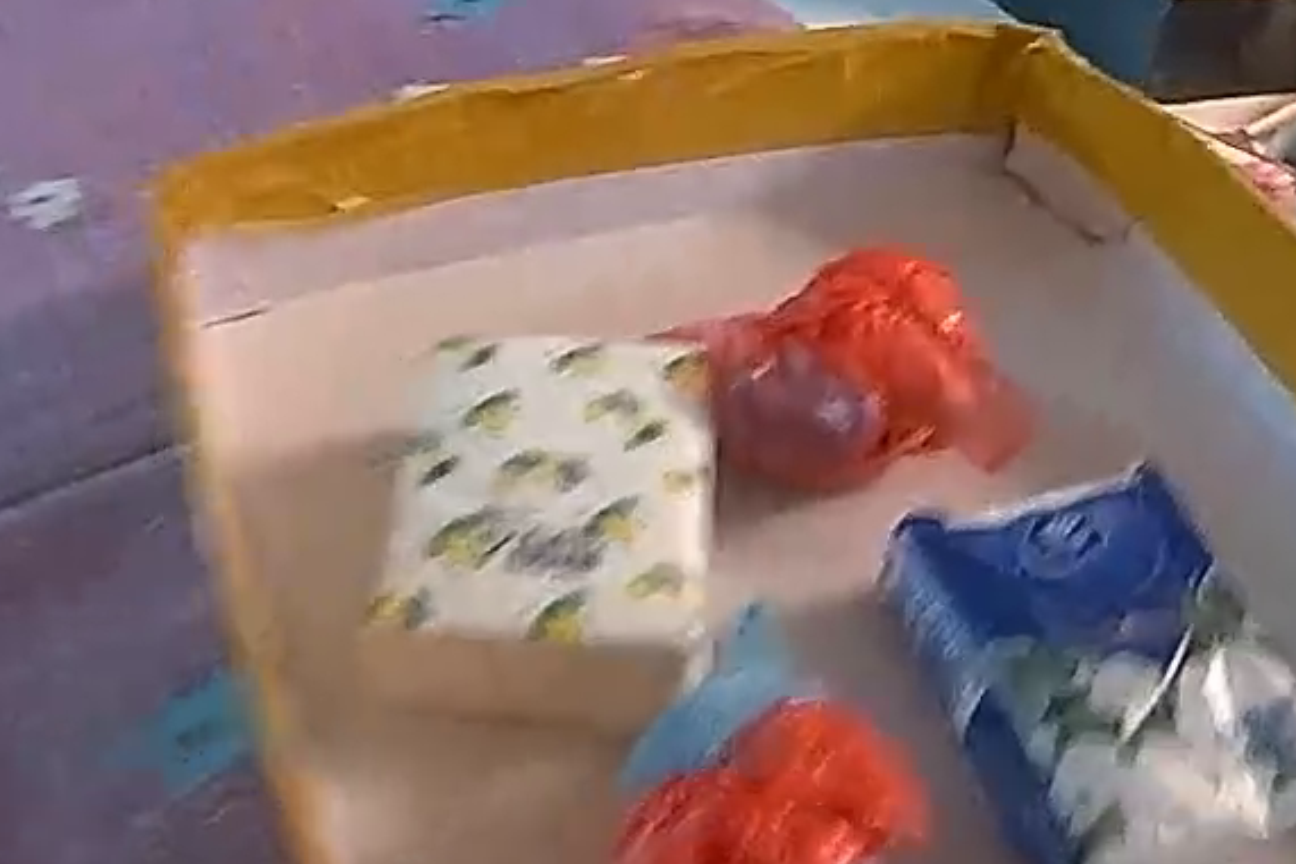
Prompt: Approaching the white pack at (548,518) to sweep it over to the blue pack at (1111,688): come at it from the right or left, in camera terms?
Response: left

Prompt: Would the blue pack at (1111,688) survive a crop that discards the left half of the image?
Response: yes

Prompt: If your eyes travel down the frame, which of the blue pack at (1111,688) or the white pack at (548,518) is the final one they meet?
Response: the blue pack

